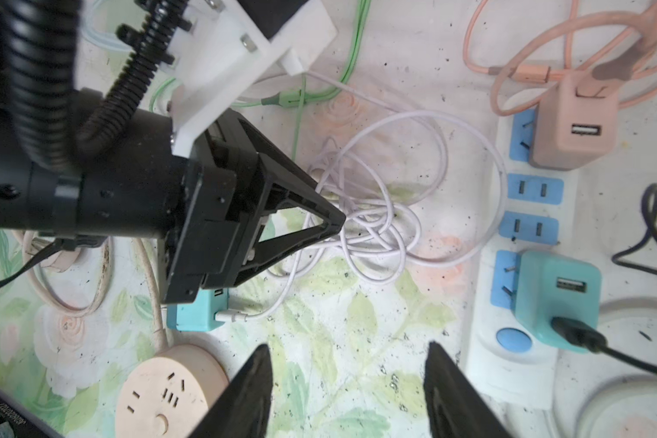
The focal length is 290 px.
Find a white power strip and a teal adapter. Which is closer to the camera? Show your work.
White power strip: pixel (507, 363), depth ≈ 18.1 cm
Teal adapter: pixel (556, 282), depth ≈ 14.4 cm
Comparison: 14.4 < 18.1
Closer: teal adapter
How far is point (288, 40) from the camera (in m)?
0.13
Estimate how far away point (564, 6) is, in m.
0.22
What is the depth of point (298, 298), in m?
0.25
